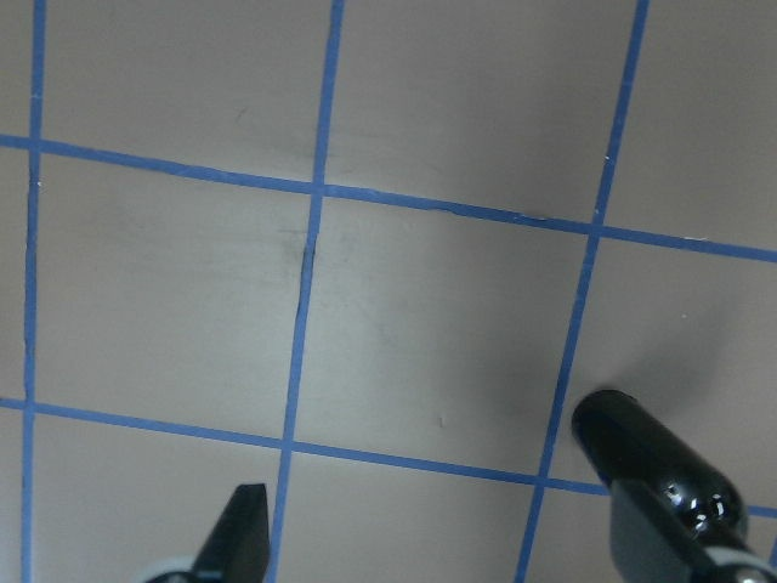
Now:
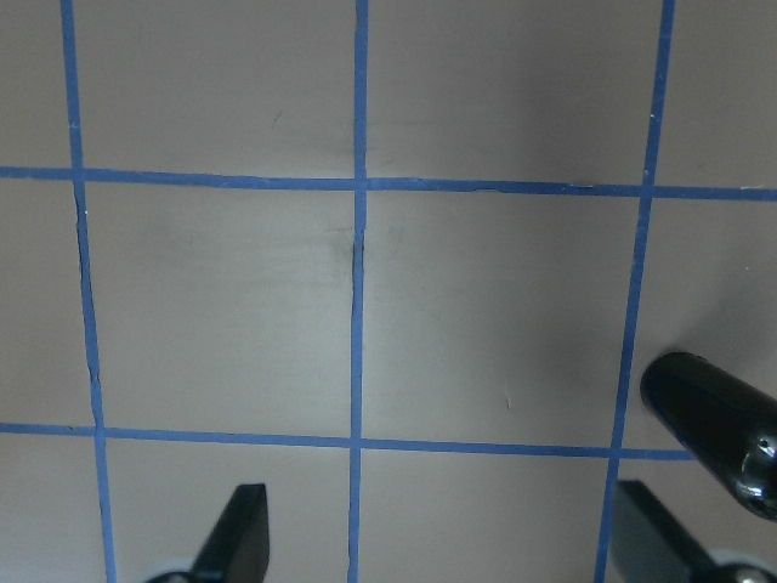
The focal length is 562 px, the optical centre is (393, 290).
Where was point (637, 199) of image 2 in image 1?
[586, 237]
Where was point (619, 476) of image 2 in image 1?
[543, 504]
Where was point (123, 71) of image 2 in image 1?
[92, 48]
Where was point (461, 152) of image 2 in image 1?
[420, 170]
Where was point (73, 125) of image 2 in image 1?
[36, 96]
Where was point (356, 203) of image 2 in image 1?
[311, 207]
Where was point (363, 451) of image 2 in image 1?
[294, 454]
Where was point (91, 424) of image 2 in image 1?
[22, 397]
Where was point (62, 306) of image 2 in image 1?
[5, 276]
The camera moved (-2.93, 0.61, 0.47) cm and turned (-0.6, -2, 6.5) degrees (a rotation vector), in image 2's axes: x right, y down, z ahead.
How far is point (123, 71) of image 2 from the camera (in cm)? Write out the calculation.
Same point in image 1: (92, 48)
Lens distortion: small
With the camera's turn undone = (92, 48) rotated by (0.6, 2, -6.5) degrees = (90, 80)
Disparity in x = 90 - 123 = -33 px
Pixels from centre = 90 - 393 = -303 px
Depth = (focal length * move right - pixels from centre * move ahead) / disparity = (562 * (-2.93) - (-303) * 0.47) / (-33) = (-1646.66 - (-142.41)) / (-33) = -1504.25 / (-33) = 45.6 cm
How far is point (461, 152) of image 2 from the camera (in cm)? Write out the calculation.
Same point in image 1: (420, 170)
Lens distortion: small
With the camera's turn undone = (420, 170) rotated by (0.6, 2, -6.5) degrees = (426, 160)
Disparity in x = 426 - 461 = -35 px
Pixels from centre = 426 - 393 = 33 px
Depth = (focal length * move right - pixels from centre * move ahead) / disparity = (562 * (-2.93) - 33 * 0.47) / (-35) = (-1646.66 - 15.51) / (-35) = -1662.17 / (-35) = 47.5 cm
